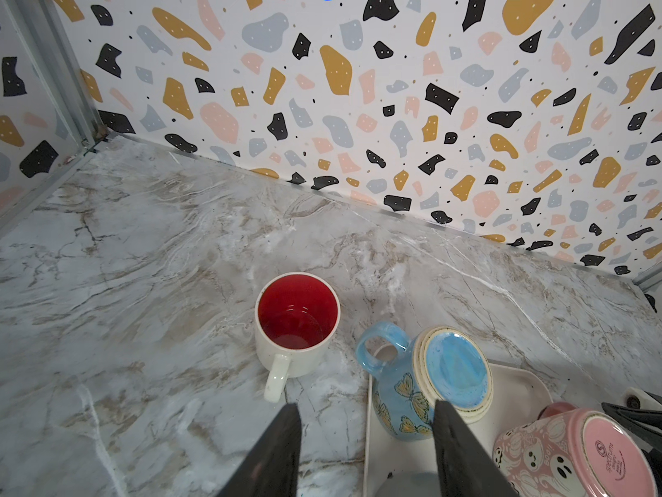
Report the distance the pink mug at 571,455 lies ahead of the fingertips along the gripper's heading. Measure in m. approximately 0.066 meters
how much left or right till im lined up with the pink mug at 571,455
Measure in m. right 0.157 meters
Is the pink mug at 571,455 higher or lower than the gripper's aim point in the wrist camera, and by what distance in m? down 0.138 meters
